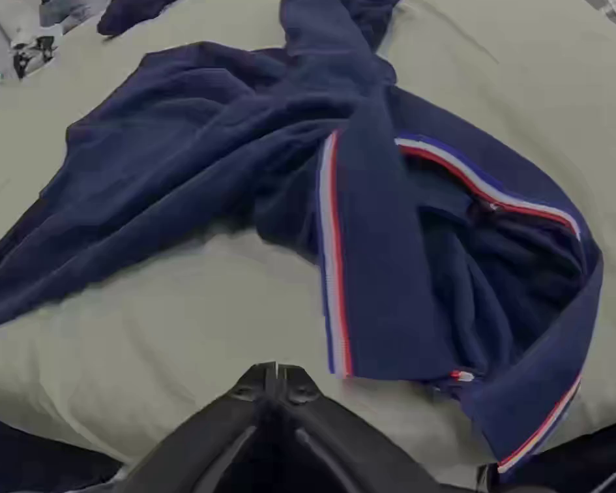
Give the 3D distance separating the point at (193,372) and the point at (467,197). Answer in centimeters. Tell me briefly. The distance from the point at (193,372) to the point at (467,197) is 18.7 centimeters.
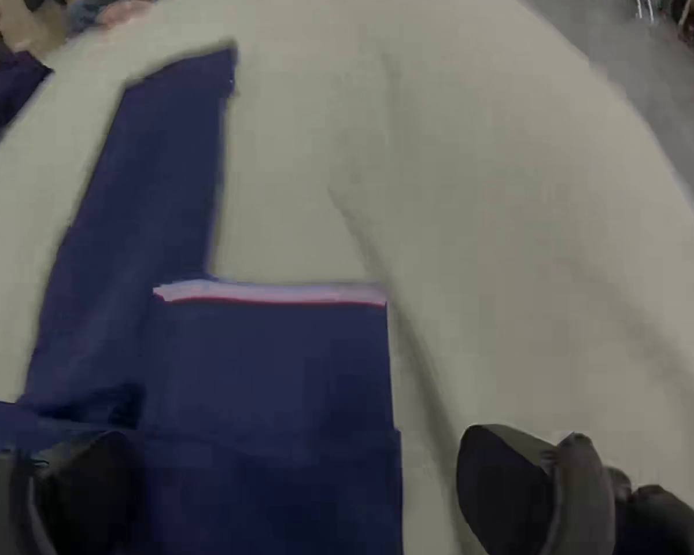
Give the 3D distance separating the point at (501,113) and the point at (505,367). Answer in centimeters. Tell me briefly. The distance from the point at (501,113) to the point at (505,367) is 15.1 centimeters.
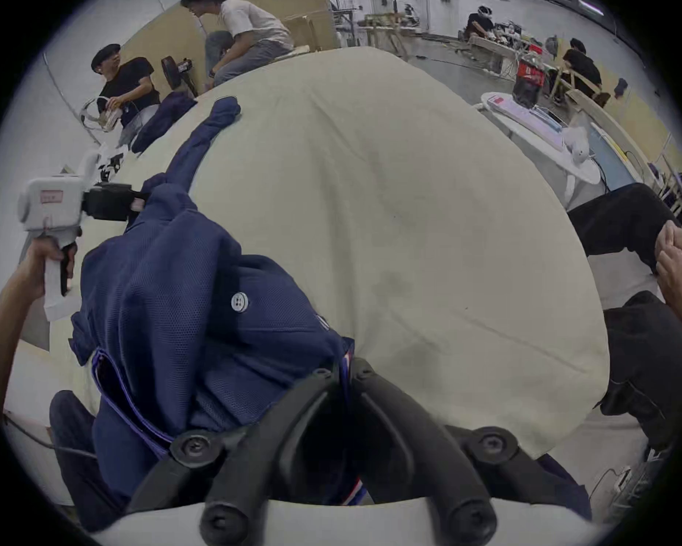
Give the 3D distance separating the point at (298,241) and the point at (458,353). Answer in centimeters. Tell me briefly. The distance from the point at (298,241) to the point at (458,353) is 13.1 centimeters.
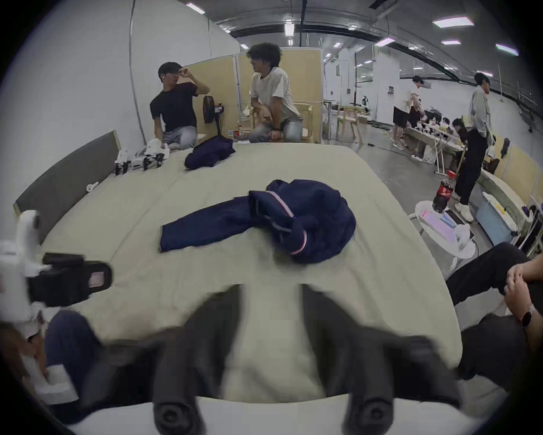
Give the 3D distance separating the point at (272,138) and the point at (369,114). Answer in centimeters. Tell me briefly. The distance from the point at (272,138) to the point at (369,114) is 710.3 centimeters.
